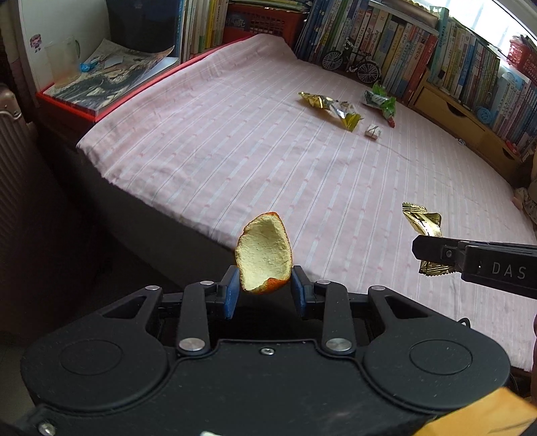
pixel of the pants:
not in frame
the orange peel est. width:
3.8 centimeters
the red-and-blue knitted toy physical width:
not in the image
